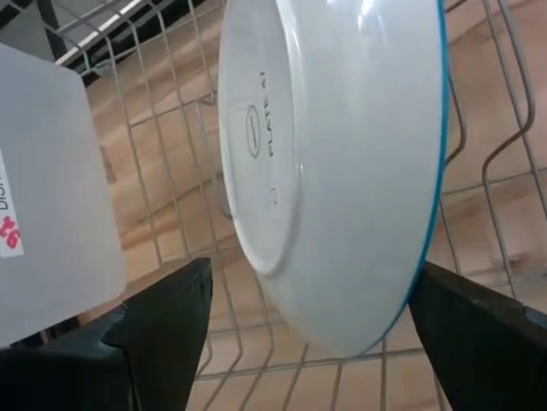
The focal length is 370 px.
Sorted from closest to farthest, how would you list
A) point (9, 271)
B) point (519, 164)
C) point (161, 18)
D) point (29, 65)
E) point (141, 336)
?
point (141, 336), point (9, 271), point (519, 164), point (29, 65), point (161, 18)

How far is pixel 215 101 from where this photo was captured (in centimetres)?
30.2

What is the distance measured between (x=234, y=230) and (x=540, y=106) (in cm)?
22.6

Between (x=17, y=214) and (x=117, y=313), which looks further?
(x=17, y=214)

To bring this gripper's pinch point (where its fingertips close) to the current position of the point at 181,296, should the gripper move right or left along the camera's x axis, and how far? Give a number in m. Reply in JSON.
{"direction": "left", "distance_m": 0.031}

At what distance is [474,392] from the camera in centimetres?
7.5

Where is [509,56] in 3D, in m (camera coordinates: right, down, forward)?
(0.150, -0.095, 0.232)

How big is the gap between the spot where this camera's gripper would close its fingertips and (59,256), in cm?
18.9

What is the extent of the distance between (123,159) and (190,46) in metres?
0.116

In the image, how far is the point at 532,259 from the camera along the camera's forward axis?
22.9 centimetres

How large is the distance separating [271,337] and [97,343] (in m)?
0.247

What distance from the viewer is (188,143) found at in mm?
313

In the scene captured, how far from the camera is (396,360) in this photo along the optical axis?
25.9 cm

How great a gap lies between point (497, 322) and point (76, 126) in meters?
0.304

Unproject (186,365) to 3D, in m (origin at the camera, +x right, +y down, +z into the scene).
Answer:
(-0.020, 0.037, 0.084)

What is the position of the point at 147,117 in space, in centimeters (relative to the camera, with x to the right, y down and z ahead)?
(-11.1, -7.8, 32.7)

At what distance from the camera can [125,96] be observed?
1.096 feet

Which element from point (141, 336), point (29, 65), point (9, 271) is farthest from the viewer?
point (29, 65)

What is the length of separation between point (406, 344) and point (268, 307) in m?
0.105

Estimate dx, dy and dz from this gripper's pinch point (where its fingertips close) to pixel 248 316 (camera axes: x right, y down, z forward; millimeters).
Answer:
(-31, 70, 189)

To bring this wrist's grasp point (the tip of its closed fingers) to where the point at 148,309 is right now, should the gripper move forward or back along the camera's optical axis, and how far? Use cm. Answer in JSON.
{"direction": "back", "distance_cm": 3.8}

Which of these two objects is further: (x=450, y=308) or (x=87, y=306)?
(x=87, y=306)

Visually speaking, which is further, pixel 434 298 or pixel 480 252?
pixel 480 252

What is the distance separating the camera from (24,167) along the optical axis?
22.9 cm

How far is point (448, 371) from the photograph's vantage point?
0.084m

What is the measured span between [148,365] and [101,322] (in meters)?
0.012

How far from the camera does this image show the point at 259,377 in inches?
11.54
